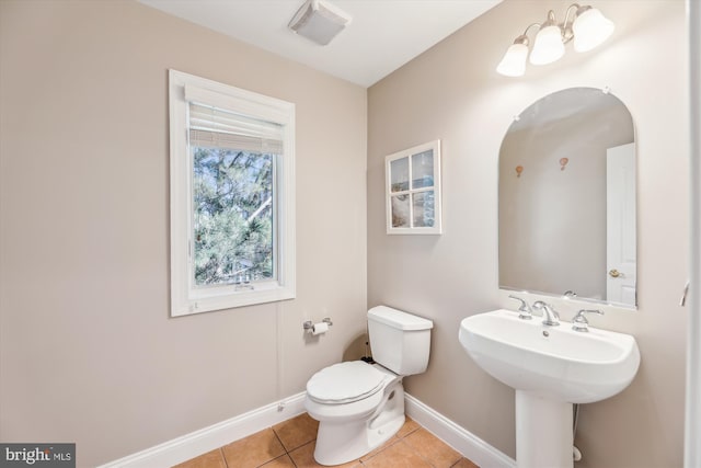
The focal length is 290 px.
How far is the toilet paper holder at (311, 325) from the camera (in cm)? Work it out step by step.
Opposite edges: (303, 327), (332, 322)
Real size: about 21.5 cm
Size in the image = sqrt((332 - 303)^2 + (327 - 322)^2) = 29 px
Distance from the camera = focal length * real size / size in the image = 290 * 21.5 / 29 = 215.0 cm
